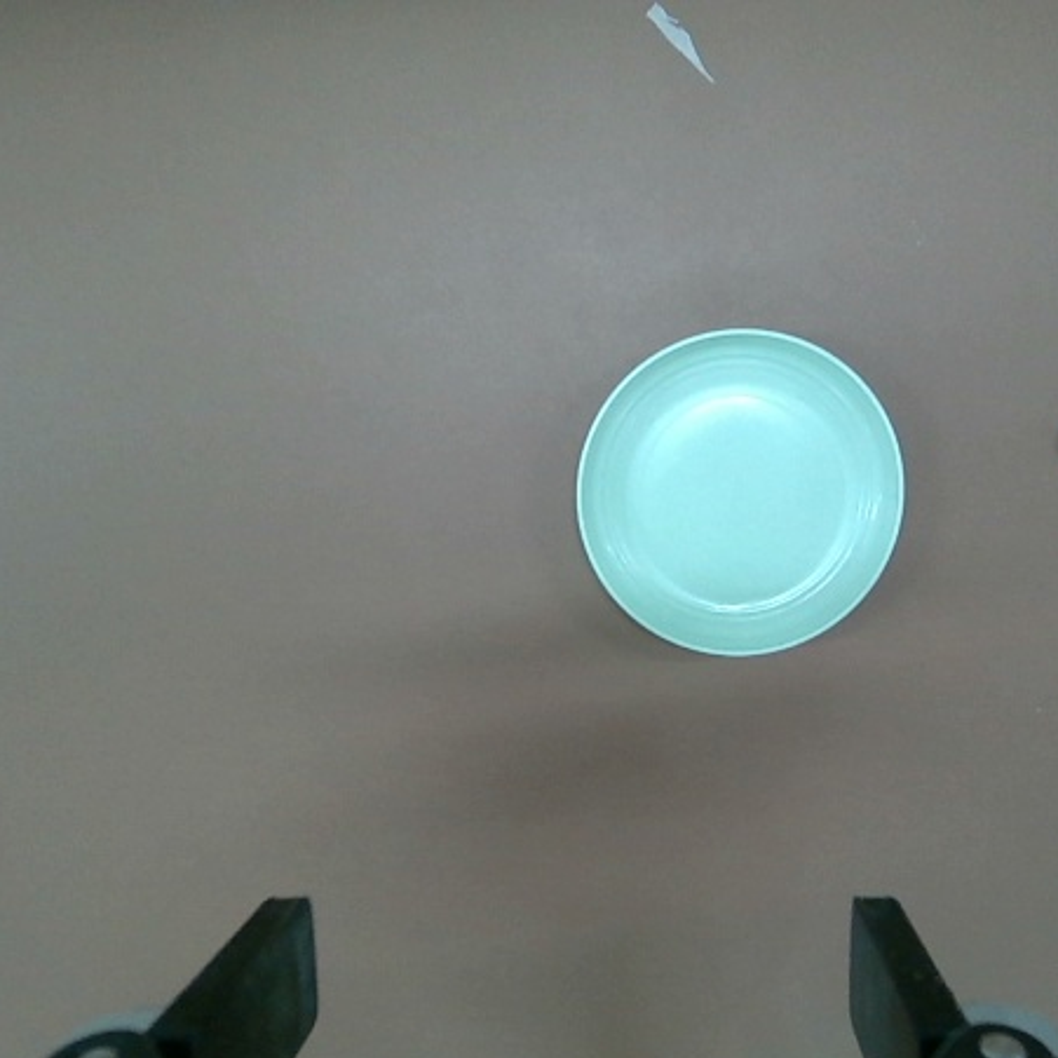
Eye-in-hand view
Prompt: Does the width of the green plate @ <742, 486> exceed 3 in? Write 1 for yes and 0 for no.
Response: 1

